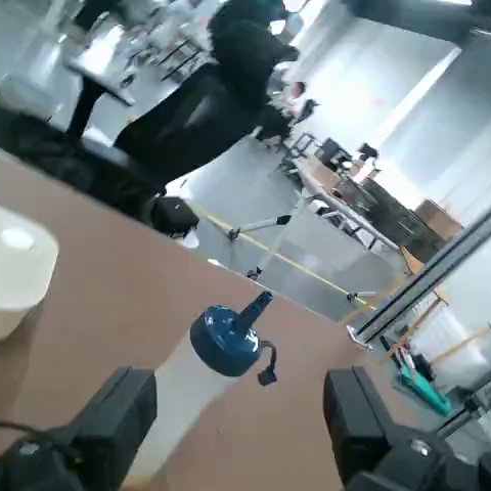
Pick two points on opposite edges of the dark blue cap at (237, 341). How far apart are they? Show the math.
Actual size ~ 4.8 cm
Edge pixels: (229, 309), (245, 371)
Apparent size = sqrt((245 - 229)**2 + (371 - 309)**2) = 64 px
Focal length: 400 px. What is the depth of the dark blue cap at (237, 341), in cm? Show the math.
Depth = focal length * actual size / apparent size = 400 * 4.8 / 64 = 30.0 cm
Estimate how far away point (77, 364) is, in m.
0.374
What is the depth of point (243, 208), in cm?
355.0
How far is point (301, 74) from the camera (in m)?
7.235
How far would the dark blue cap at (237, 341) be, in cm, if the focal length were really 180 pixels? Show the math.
Depth = focal length * actual size / apparent size = 180 * 4.8 / 64 = 13.5 cm
